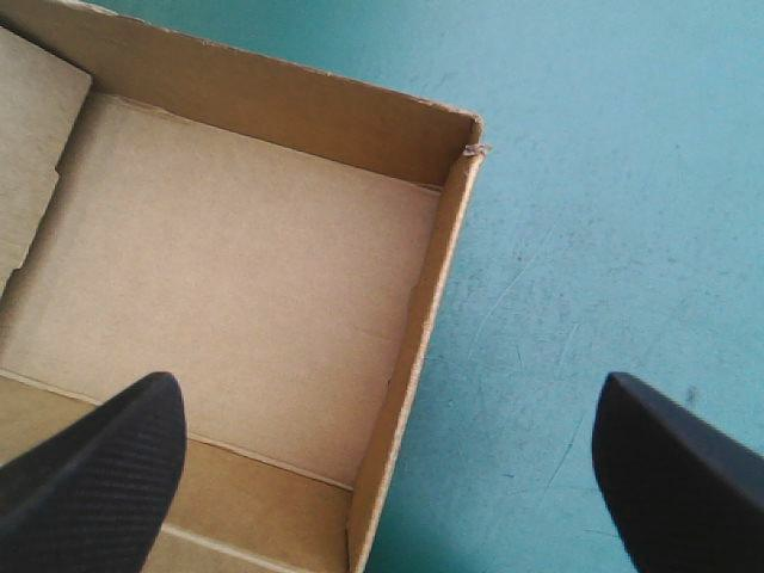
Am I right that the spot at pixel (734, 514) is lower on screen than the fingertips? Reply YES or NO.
YES.
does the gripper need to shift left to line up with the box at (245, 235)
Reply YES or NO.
YES
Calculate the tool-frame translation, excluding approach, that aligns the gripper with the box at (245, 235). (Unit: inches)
It's 3.3 in left and 1.5 in down.
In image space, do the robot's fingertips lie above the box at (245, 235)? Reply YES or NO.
NO.
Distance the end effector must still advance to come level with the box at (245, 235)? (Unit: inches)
9.0 in ahead.
